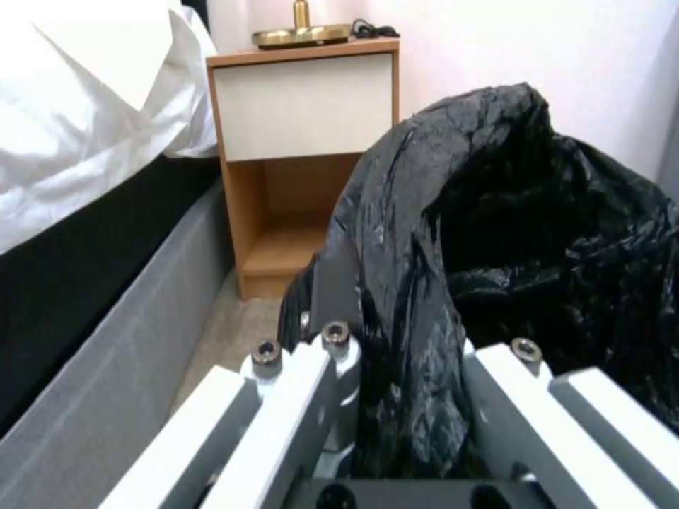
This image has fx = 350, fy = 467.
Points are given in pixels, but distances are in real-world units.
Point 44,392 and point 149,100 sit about 13 inches from each other.
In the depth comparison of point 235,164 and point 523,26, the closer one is point 235,164.
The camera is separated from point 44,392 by 16 inches.
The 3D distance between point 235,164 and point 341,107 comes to 11 inches.
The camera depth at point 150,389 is 23 inches.
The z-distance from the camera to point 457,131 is 6 inches.
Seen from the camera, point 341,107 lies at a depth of 28 inches.
